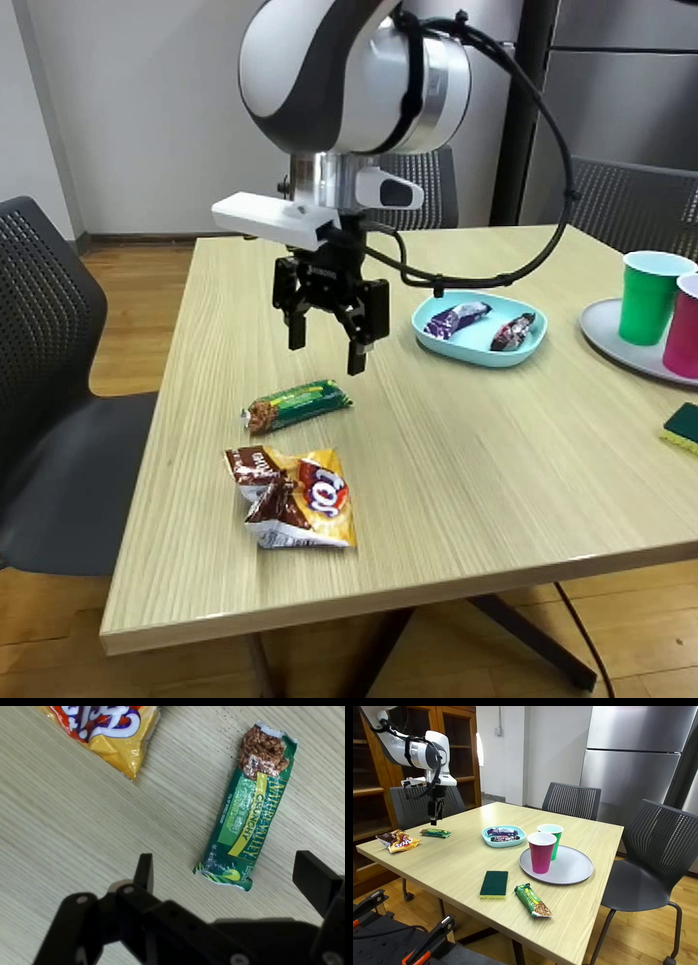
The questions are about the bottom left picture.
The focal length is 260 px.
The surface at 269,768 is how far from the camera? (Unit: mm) Estimated at 191 mm.
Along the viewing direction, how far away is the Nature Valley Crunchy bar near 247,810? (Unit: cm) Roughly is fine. That's 20 cm.
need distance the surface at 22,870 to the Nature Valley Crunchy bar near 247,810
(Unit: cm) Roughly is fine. approx 21 cm
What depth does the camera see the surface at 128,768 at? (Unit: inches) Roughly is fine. Somewhere near 8 in.
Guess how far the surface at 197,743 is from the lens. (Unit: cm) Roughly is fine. Around 21 cm.
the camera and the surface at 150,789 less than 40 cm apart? Yes
